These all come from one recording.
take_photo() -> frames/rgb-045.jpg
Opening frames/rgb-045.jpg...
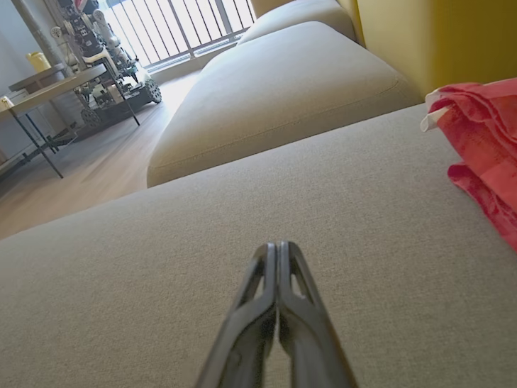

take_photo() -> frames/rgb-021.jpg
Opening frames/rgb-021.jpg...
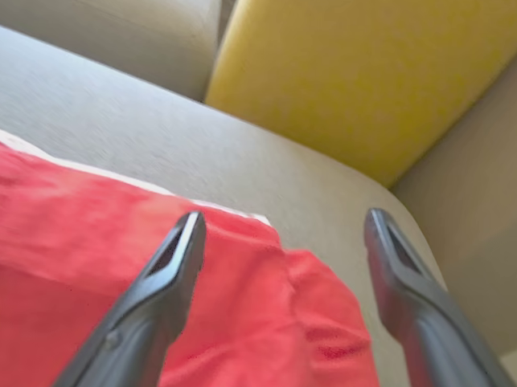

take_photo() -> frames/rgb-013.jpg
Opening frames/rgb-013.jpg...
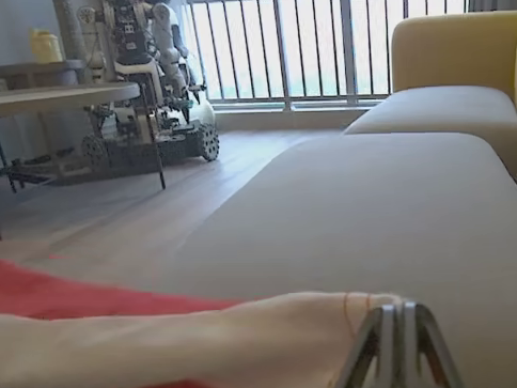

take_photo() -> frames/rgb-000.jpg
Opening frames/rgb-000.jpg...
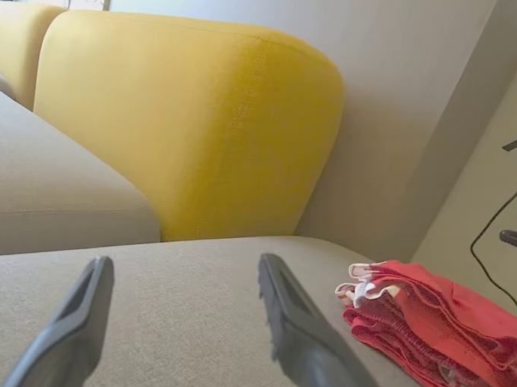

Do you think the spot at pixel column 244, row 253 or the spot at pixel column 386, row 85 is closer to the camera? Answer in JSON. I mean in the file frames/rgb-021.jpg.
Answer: {"answer": "spot at pixel column 244, row 253"}
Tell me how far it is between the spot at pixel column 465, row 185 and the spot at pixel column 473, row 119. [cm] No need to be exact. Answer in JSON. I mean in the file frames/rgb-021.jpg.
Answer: {"answer_cm": 8}
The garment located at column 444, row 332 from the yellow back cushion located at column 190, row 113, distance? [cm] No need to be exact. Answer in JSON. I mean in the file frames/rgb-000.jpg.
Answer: {"answer_cm": 49}
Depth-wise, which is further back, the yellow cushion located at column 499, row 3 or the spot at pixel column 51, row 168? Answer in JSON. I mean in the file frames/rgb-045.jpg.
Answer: {"answer": "spot at pixel column 51, row 168"}
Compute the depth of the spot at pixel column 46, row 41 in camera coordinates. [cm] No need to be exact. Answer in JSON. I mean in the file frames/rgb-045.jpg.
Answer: {"answer_cm": 296}
